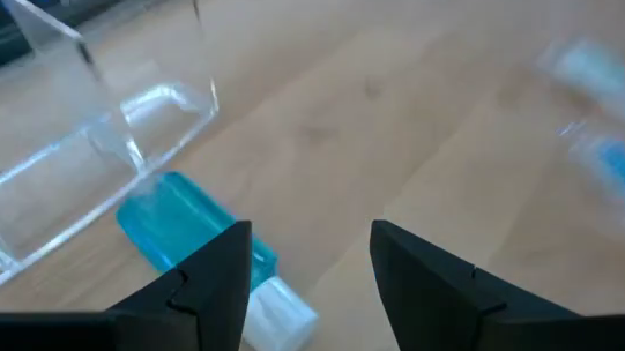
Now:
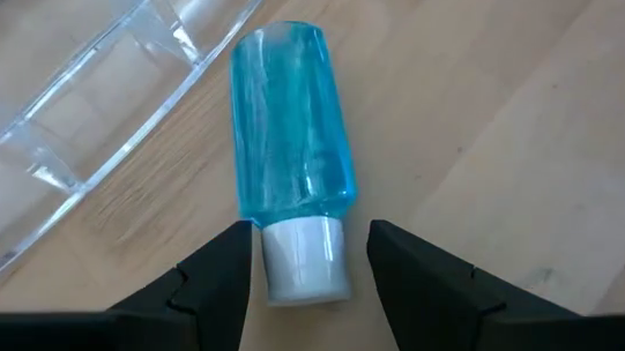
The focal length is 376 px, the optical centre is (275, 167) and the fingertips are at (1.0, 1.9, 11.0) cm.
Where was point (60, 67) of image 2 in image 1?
[13, 162]
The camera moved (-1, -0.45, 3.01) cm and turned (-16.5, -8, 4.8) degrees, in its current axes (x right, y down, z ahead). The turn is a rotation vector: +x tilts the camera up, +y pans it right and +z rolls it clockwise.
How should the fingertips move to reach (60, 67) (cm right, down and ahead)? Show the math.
Match in image 1: (13, 162)
Lens distortion: small, but the shift is too small to rely on once the turn is undone
Estimated depth: about 15.4 cm
Right of the camera = (x - centre x) * depth / focal length = (60 - 275) * 15.4 / 376 = -8.8 cm
Down from the camera = (y - centre y) * depth / focal length = (67 - 167) * 15.4 / 376 = -4.1 cm
From the fingertips = (right, down, depth) - fingertips = (-8.8, -4.1, 15.4) - (1.0, 1.9, 11.0) = (-9.8, -6.0, 4.4) cm
Would the fingertips close on that exact spot? no
